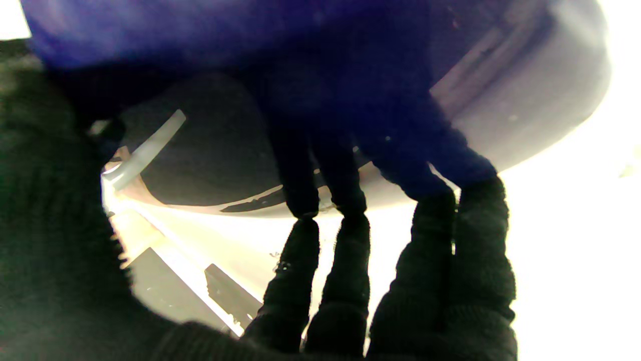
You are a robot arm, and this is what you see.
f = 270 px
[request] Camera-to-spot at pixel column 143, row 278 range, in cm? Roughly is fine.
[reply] Somewhere near 60 cm.
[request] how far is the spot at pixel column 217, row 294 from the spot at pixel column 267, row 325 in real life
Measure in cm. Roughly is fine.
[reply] The distance is about 51 cm.
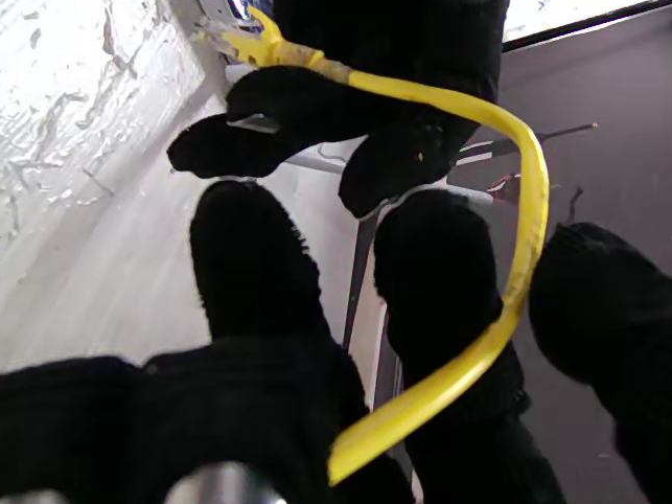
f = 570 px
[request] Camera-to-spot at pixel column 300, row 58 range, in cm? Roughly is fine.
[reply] Somewhere near 20 cm.
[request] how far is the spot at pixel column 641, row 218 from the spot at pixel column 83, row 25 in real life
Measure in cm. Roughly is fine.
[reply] The distance is about 59 cm.
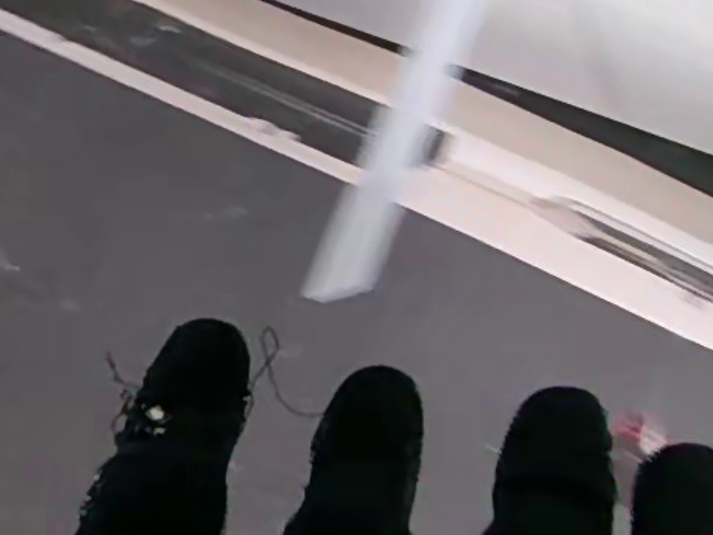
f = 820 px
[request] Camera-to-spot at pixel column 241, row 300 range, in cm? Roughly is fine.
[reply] Somewhere near 55 cm.
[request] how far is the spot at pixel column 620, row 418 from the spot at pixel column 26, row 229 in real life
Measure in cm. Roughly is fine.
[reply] The distance is about 41 cm.
